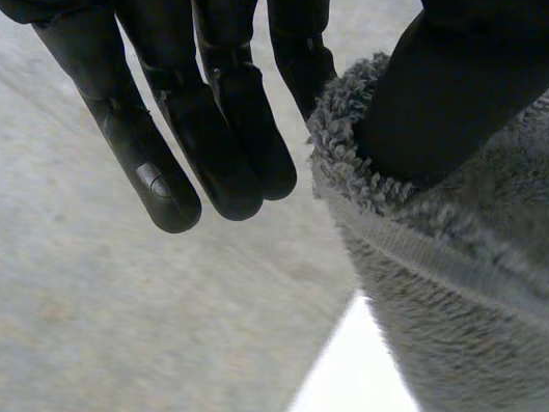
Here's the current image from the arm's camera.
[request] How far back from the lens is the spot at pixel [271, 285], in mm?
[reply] ~710 mm.
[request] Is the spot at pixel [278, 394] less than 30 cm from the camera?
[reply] No.
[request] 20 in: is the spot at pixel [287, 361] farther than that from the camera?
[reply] Yes.
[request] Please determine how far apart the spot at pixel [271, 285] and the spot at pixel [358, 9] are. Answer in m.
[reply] ~0.612 m.
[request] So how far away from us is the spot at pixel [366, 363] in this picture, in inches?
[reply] ~21.5 in.
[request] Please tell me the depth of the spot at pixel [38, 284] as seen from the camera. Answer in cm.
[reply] ~62.0 cm.
